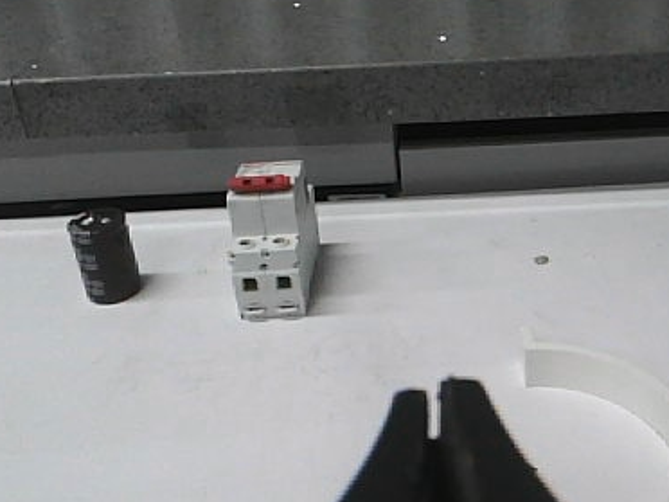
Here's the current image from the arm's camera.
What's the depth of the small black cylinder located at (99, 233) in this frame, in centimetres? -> 47.5
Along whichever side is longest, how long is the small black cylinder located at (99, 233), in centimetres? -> 5.3
